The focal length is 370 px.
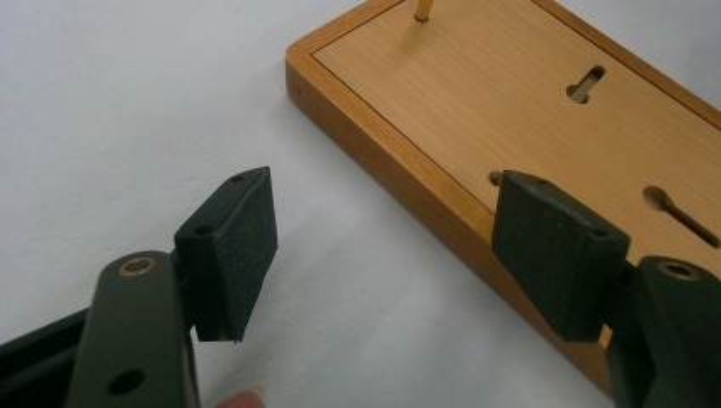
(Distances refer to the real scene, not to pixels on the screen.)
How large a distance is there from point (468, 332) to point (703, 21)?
235 mm

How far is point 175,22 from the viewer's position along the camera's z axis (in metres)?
0.159

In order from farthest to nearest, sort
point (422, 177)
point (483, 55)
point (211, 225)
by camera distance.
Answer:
point (483, 55) → point (422, 177) → point (211, 225)

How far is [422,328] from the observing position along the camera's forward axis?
115 millimetres

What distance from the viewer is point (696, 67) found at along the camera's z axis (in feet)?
0.626

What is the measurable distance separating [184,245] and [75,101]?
0.107 m

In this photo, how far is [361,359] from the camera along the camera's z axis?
10.8 centimetres

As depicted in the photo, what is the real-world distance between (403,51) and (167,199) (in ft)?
0.332

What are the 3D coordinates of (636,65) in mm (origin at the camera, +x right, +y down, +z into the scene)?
(114, -57, 150)

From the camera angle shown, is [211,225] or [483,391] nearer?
[211,225]

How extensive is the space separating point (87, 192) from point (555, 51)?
18.0cm

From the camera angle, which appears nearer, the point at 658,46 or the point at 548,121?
the point at 548,121

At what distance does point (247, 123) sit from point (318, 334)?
8.2 centimetres

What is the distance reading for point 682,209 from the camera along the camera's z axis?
0.122m

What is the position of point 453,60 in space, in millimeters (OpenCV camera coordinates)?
(37, -55, 142)

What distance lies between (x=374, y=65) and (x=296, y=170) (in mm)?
49

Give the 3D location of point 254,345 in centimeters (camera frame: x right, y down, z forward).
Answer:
(-3.0, 4.1, 10.6)

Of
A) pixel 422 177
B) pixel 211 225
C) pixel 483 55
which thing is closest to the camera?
pixel 211 225

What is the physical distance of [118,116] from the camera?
134 millimetres

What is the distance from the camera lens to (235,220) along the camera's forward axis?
0.076 m

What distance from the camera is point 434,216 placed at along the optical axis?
4.91 inches

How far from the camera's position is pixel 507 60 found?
0.144m

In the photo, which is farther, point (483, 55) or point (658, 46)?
point (658, 46)
